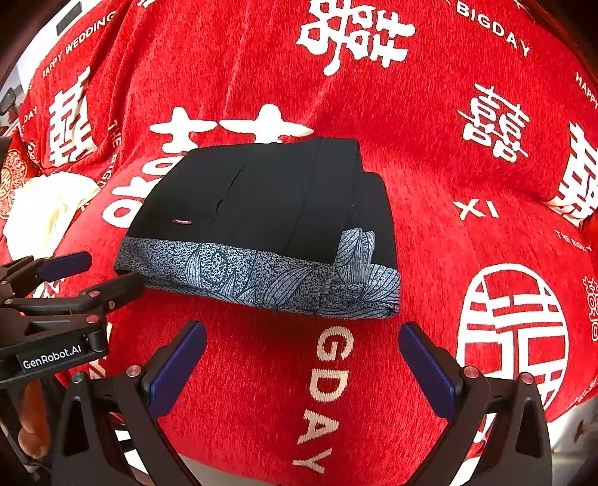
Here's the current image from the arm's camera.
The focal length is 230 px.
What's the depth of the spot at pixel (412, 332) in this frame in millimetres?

92mm

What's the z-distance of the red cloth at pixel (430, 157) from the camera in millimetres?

366mm

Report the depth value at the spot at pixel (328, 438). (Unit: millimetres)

154mm

